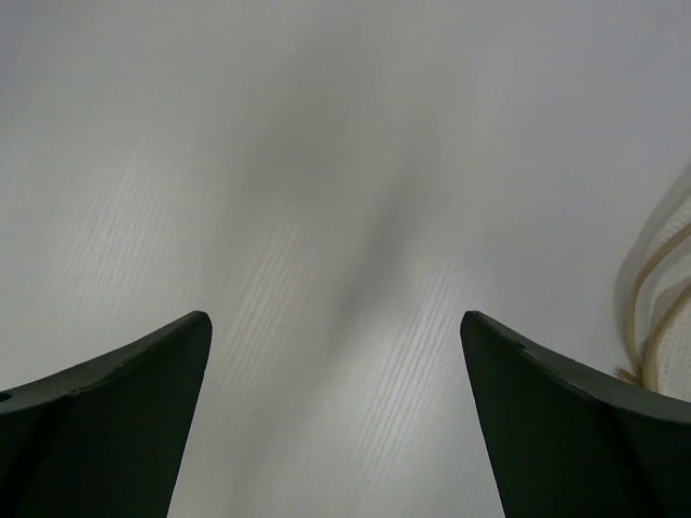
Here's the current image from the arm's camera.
The camera is separated from the point at (498,243) by 29.0 centimetres.
The estimated depth of the point at (543,321) from the camera is 29.0 centimetres.
A straight line from the point at (449,220) to the point at (631,46) would be 16.7 centimetres long.
From the lens, the point at (594,53) is about 28.2 centimetres away.
In camera coordinates, the point at (256,92) has a depth of 29.4 centimetres.
The distance between the lens and the point at (449,220) is 29.1 centimetres.
